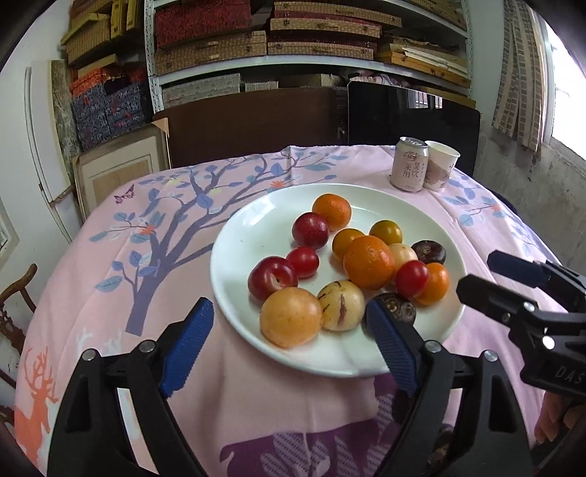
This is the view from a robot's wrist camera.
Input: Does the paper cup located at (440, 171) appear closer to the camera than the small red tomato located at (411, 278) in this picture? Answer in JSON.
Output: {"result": false}
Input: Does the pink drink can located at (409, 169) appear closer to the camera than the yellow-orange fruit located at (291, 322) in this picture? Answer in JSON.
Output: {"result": false}
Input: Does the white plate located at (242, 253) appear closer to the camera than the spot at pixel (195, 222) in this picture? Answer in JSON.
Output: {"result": true}
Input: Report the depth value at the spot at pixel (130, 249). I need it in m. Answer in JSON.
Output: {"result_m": 0.266}
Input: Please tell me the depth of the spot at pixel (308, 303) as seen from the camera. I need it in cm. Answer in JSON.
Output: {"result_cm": 14.7}
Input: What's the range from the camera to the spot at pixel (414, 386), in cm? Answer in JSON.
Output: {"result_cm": 5.6}
